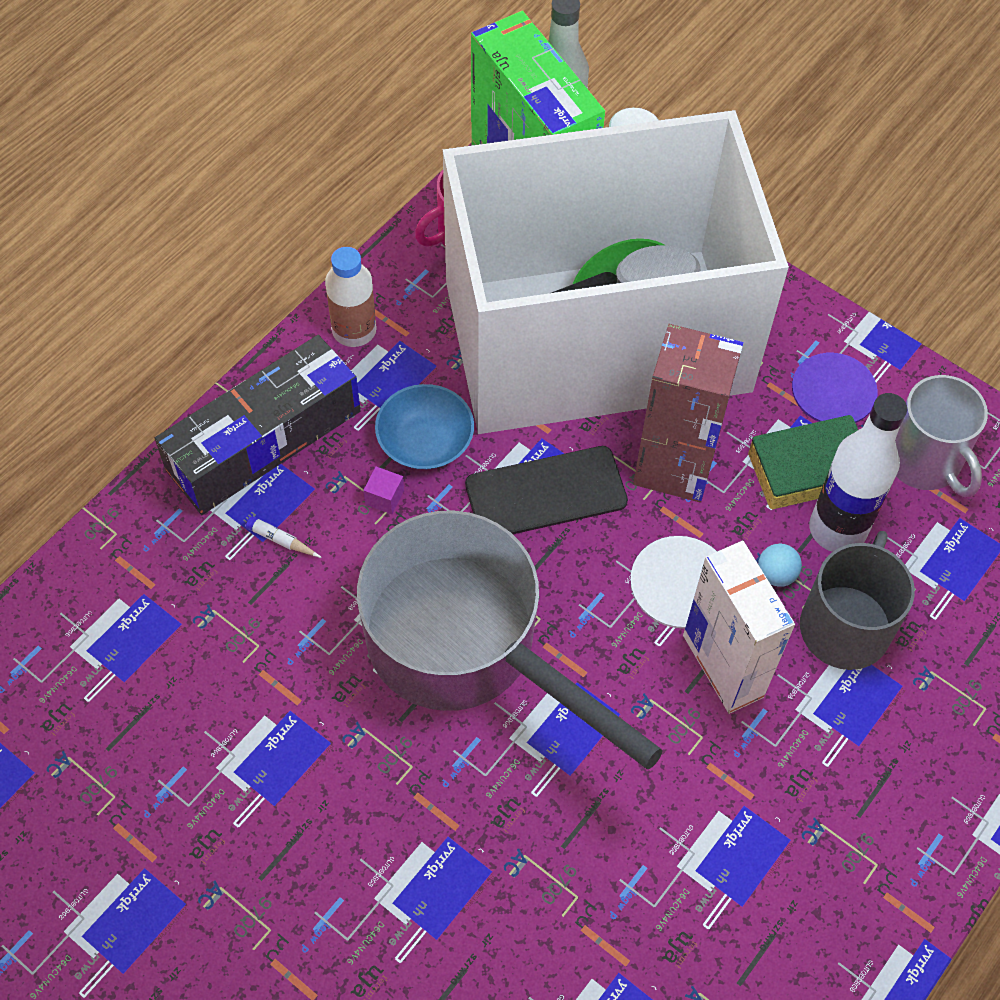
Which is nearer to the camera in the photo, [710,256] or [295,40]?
[710,256]

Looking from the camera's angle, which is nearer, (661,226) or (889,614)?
(889,614)

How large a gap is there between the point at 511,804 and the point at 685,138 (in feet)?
2.26

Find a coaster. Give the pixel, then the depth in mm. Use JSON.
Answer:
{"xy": [834, 387], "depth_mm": 1696}

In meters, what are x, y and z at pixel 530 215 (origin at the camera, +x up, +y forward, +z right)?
(0.301, 1.669, 0.032)

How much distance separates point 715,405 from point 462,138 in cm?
143.3

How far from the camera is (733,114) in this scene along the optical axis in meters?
1.59

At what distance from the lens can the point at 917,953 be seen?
4.633 feet

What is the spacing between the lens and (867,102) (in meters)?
2.82

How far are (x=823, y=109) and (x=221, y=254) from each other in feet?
3.59

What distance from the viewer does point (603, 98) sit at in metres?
2.82

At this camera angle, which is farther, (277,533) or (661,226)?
(661,226)

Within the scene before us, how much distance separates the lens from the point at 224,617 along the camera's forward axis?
156.1cm

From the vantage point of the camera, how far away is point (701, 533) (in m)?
1.61

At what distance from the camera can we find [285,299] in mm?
2597

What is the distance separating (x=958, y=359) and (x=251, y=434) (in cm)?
140.0

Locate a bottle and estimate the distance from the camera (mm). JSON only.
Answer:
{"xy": [350, 299], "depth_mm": 1642}

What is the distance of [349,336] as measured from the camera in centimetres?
170.1

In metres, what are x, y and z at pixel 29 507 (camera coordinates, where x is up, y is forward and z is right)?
(-0.011, 2.404, -0.716)
